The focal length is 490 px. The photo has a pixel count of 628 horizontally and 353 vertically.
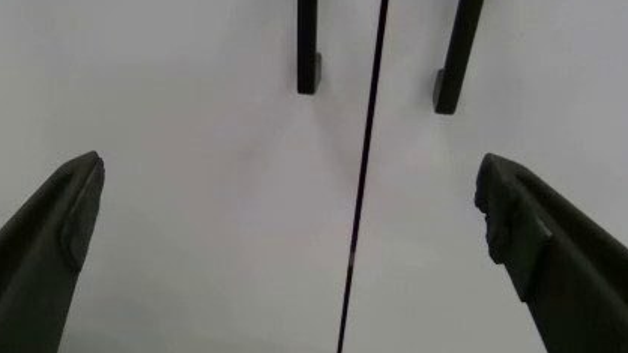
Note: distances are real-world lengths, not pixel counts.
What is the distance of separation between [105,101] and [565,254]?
0.317 metres

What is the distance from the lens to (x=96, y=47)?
0.308 metres

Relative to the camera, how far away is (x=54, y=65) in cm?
32.2

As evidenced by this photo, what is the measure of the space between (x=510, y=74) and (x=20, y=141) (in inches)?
14.23

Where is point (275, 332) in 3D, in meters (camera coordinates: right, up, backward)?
(-0.040, -0.155, -0.477)

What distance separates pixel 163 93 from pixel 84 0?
75 mm

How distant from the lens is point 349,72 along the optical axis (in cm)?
29.7

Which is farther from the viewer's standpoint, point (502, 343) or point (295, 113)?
point (502, 343)

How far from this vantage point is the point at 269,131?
33.1 cm

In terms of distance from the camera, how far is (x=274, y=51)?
294 millimetres

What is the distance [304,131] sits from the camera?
0.327 m

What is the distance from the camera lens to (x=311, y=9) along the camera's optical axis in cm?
25.1

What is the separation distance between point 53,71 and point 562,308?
0.340 metres

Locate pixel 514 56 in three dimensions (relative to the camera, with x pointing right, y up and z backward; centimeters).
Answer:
(10.8, 6.6, -28.0)

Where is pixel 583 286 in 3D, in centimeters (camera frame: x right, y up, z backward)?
(4.6, -1.9, -9.0)

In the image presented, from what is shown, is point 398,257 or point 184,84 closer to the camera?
point 184,84

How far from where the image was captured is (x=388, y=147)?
326mm

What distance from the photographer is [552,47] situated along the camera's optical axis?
27.4 centimetres

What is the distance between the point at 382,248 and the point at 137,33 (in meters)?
0.236

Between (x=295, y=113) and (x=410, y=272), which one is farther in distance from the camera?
(x=410, y=272)

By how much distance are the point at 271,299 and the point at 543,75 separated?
287 millimetres
